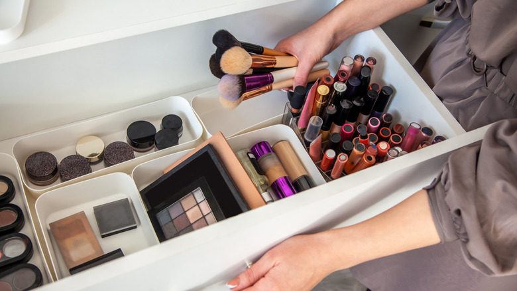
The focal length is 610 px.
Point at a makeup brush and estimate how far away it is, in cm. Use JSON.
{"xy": [256, 80], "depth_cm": 88.4}
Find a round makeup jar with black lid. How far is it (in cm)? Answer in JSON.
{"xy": [42, 168], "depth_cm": 87.7}
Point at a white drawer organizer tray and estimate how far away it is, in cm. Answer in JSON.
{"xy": [108, 135], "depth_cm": 94.7}
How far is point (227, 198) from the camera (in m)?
0.826
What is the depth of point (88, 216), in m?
0.876
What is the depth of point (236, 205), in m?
0.817
